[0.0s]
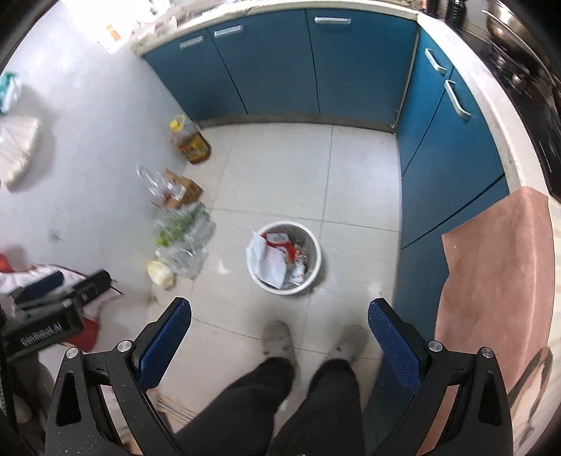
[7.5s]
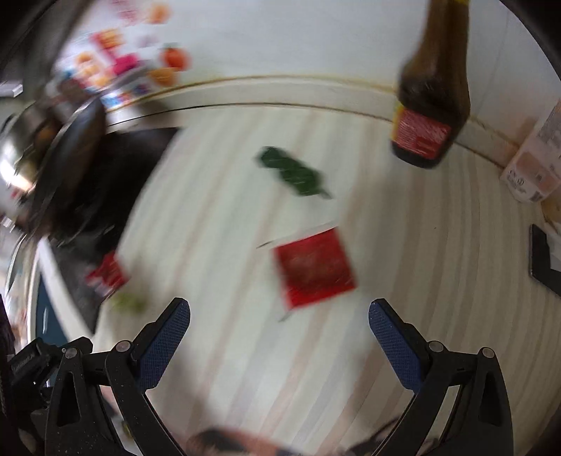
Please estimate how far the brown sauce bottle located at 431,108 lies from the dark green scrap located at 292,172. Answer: roughly 16.1 centimeters
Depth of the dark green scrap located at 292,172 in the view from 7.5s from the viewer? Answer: roughly 23.1 centimeters
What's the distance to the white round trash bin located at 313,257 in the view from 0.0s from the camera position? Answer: roughly 72.7 centimeters
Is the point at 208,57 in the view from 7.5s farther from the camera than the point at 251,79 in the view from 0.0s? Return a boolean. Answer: false
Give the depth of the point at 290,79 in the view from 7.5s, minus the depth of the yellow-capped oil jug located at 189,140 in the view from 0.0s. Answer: -82.0 centimeters
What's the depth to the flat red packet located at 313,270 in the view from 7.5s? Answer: roughly 19.6 centimeters
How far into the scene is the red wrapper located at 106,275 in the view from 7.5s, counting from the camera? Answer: roughly 23.6 centimeters
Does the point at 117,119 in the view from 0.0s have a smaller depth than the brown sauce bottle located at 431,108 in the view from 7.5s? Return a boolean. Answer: false
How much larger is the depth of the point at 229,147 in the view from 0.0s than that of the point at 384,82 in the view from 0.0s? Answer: roughly 52.5 centimeters
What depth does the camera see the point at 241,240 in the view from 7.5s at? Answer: roughly 22.4 centimeters
